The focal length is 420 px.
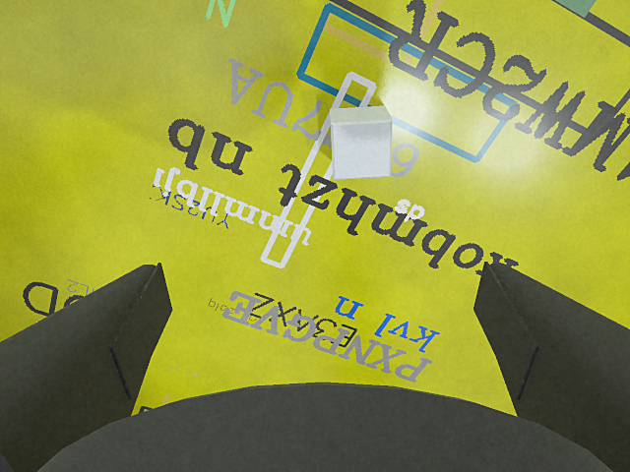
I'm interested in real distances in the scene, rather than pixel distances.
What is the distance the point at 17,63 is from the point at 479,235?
239 millimetres

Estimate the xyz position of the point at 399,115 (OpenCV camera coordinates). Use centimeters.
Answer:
(3.9, -5.6, 19.6)

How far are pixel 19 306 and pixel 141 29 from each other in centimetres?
18.7

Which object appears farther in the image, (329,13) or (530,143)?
(530,143)

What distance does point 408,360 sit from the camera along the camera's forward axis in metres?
0.277

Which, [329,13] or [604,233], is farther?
[604,233]

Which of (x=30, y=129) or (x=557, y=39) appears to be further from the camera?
(x=30, y=129)

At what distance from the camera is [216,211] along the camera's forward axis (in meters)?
0.223

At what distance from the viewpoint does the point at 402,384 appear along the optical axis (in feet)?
0.949

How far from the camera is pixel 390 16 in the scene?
17.5 cm

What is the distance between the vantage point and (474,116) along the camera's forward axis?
0.641ft

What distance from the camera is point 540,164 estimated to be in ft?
0.679

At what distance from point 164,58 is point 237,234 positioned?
93 mm

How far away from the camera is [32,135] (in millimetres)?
203

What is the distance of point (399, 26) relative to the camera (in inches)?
6.95

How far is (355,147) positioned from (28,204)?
0.578 ft

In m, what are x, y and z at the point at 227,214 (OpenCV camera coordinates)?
(-0.046, -0.011, 0.223)
